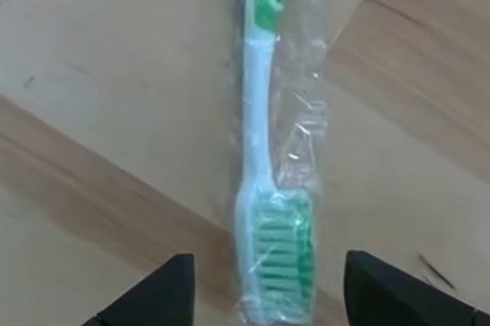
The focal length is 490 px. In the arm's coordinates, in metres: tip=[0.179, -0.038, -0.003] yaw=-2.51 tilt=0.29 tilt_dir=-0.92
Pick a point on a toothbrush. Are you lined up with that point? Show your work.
Toothbrush: pixel (273, 212)
Going straight down, the gripper lands at: (278, 278)
Offset right in the image ~ -0.002 m
Offset up in the image ~ 0.015 m
Image right, in the arm's axes = (cos(yaw), sin(yaw)) = (cos(-2.51), sin(-2.51)) = (-0.807, -0.590)
Image up, in the arm's axes = (-sin(yaw), cos(yaw)) = (0.590, -0.807)
Move = offset right * image right + offset up * image up = -0.002 * (-0.807, -0.590) + 0.015 * (0.590, -0.807) = (0.010, -0.011) m
Goal = tip + move = (0.179, -0.038) + (0.010, -0.011) = (0.189, -0.049) m
Length of the move = sqrt(0.010**2 + (-0.011)**2) = 0.015 m
Lined up (within 0.02 m)? 0.015 < 0.02, so yes
